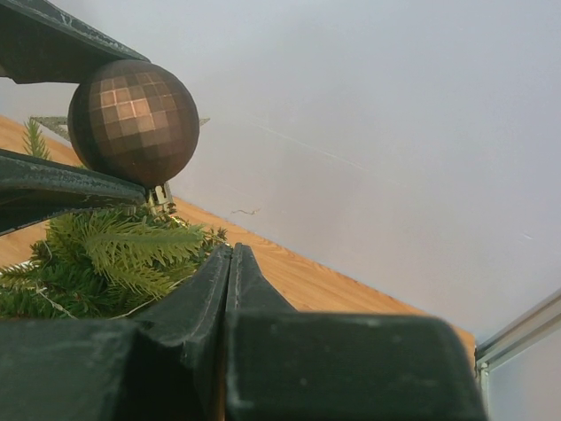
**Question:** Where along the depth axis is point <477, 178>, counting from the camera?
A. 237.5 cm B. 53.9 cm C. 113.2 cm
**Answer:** B

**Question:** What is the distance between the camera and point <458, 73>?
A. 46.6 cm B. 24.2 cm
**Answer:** A

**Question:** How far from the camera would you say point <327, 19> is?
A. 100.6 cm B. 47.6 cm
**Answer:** B

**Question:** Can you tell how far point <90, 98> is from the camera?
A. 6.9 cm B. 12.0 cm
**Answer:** B

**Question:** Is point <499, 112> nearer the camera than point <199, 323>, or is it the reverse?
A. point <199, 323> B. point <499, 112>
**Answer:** A

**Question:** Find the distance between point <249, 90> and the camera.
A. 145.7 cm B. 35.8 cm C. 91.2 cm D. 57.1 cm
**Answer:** D

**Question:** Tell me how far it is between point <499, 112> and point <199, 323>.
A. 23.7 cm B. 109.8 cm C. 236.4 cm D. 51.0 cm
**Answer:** D

